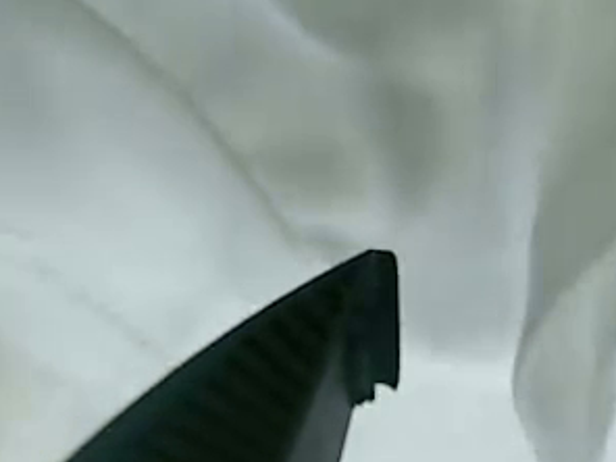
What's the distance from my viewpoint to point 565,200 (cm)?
13.3 centimetres.
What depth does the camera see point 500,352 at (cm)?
15.7 centimetres.
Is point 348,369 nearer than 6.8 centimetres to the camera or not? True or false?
False.
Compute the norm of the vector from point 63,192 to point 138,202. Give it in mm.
13 millimetres.
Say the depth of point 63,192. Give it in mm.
158 millimetres.
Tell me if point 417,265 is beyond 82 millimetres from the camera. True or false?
True.
